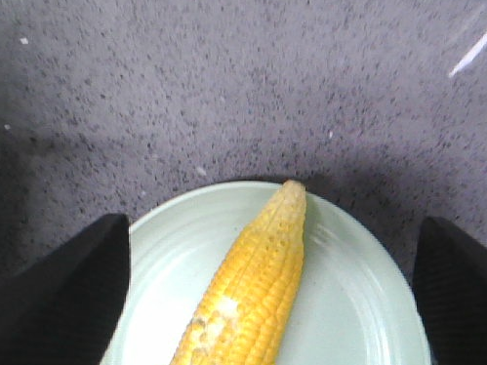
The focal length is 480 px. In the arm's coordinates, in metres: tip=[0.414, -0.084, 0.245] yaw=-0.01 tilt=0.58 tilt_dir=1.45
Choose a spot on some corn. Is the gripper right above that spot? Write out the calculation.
Corn: at (230, 341)
Where the gripper would land: (252, 243)
Offset right in the image: about -0.010 m
Offset up in the image: about -0.047 m
Image right, in the arm's axes = (cos(yaw), sin(yaw)) = (cos(-0.01), sin(-0.01)) = (1.000, -0.010)
Image up, in the arm's axes = (-sin(yaw), cos(yaw)) = (0.010, 1.000)
Move = offset right * image right + offset up * image up = -0.010 * (1.000, -0.010) + (-0.047) * (0.010, 1.000) = (-0.010, -0.047) m
New position = tip + move = (0.414, -0.084) + (-0.010, -0.047) = (0.404, -0.131) m
Distance to move = sqrt((-0.010)^2 + (-0.047)^2) = 0.048 m
Lined up (within 0.02 m)? 0.048 >= 0.02, so no
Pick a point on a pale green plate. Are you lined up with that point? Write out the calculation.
Pale green plate: at (353, 328)
Where the gripper would land: (252, 243)
Offset right in the image: about 0.058 m
Offset up in the image: about -0.045 m
Image right, in the arm's axes = (cos(yaw), sin(yaw)) = (cos(-0.01), sin(-0.01)) = (1.000, -0.010)
Image up, in the arm's axes = (-sin(yaw), cos(yaw)) = (0.010, 1.000)
Move = offset right * image right + offset up * image up = 0.058 * (1.000, -0.010) + (-0.045) * (0.010, 1.000) = (0.058, -0.046) m
New position = tip + move = (0.414, -0.084) + (0.058, -0.046) = (0.472, -0.130) m
Distance to move = sqrt(0.058^2 + (-0.046)^2) = 0.074 m
Lined up (within 0.02 m)? 0.074 >= 0.02, so no
